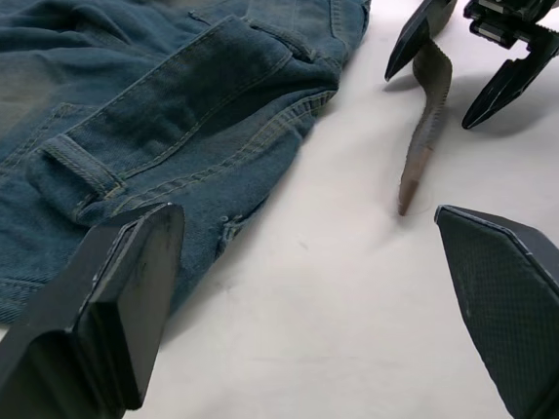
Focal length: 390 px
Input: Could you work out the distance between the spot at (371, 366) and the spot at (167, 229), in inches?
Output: About 4.0 inches apart.
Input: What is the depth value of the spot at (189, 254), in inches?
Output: That's 6.4 inches.
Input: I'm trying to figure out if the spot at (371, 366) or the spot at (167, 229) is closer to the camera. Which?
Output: I'd say the spot at (167, 229).
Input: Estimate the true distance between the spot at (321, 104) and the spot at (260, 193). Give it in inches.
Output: Approximately 4.4 inches.
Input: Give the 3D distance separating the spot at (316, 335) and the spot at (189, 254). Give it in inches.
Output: Estimated: 2.5 inches.
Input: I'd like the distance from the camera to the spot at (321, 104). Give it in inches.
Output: 10.9 inches, roughly.
